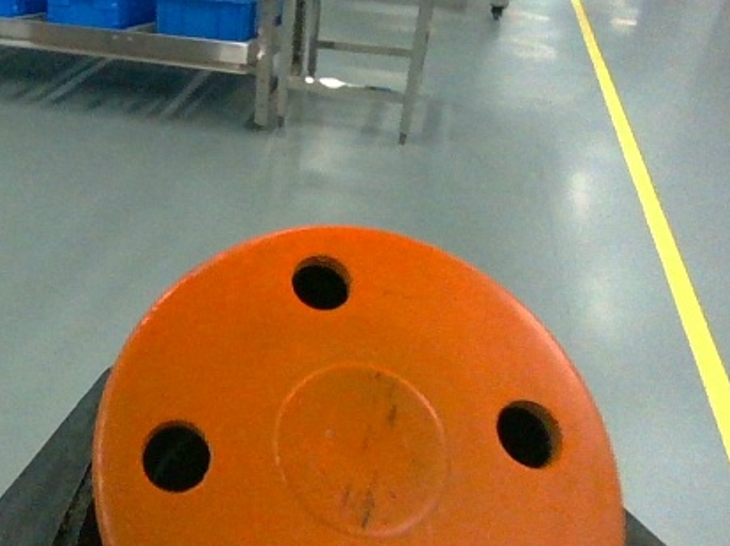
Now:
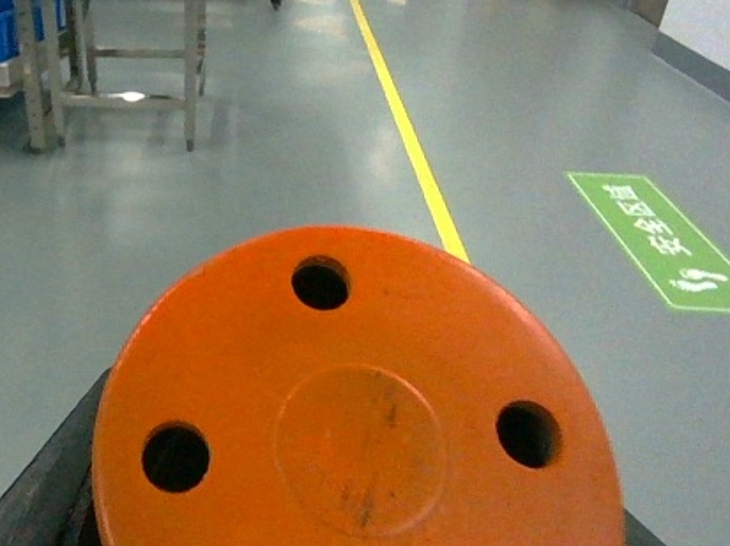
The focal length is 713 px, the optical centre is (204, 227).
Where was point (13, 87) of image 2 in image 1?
[247, 66]
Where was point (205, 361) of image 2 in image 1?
moved
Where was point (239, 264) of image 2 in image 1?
on the gripper
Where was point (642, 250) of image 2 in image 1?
out of view
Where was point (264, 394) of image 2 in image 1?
moved
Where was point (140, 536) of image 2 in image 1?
on the gripper
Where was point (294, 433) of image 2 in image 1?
moved
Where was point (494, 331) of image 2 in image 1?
on the gripper
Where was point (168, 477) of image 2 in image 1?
on the gripper
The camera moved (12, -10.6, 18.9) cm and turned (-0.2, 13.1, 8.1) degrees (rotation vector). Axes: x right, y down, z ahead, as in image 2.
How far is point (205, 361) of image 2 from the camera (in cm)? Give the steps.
Same point in image 1: it moved, so can't triangulate
Depth by eye: about 6.7 cm
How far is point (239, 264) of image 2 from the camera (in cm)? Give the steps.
Same point in image 1: it moves with the camera, so can't triangulate
Depth by eye: about 7.0 cm
